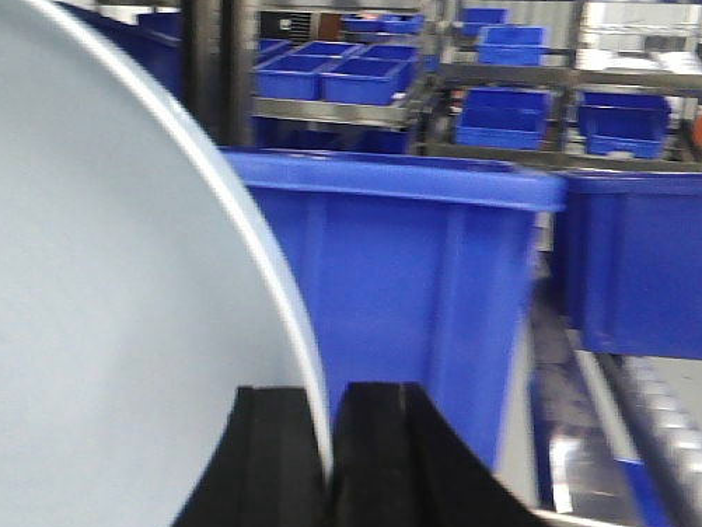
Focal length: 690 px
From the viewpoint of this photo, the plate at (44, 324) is 5.6 inches away.
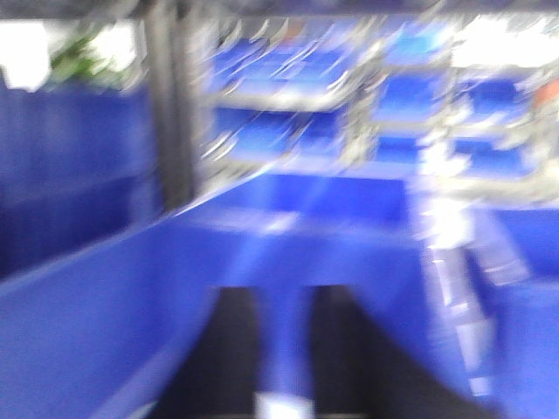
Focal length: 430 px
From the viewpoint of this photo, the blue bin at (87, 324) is 17.3 inches away.
